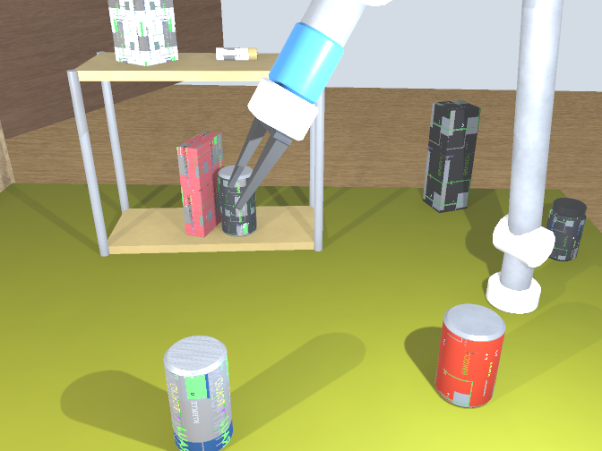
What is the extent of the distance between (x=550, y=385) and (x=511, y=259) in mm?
201

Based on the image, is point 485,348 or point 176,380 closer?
point 176,380

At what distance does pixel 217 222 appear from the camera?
1120 millimetres

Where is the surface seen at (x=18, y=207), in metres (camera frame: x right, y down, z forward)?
(-0.596, -0.039, 1.240)

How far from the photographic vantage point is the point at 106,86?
107.5 centimetres

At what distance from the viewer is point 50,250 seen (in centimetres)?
107.1

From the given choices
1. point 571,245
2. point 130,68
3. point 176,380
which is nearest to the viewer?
point 176,380

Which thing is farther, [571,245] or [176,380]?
[571,245]

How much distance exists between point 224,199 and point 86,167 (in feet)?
0.776

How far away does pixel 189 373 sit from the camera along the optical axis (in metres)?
0.587

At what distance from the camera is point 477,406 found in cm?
69.5

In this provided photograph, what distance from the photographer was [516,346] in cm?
80.4

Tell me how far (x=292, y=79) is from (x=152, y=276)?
56.2 centimetres

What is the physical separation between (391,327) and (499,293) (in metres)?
0.180

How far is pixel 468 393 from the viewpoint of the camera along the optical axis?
68.5 cm

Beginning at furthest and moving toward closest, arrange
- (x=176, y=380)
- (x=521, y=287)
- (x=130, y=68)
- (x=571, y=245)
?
(x=571, y=245), (x=130, y=68), (x=521, y=287), (x=176, y=380)

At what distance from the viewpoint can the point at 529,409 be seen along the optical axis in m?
0.695

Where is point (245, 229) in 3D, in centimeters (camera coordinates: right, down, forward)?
(-10.3, 0.8, 107.2)

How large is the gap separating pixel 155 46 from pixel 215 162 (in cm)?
23.0

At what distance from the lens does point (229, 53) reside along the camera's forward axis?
38.77 inches

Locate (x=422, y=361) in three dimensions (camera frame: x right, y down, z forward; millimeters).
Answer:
(168, 187, 780)

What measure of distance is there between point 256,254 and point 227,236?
0.072 m

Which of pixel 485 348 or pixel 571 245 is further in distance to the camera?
pixel 571 245
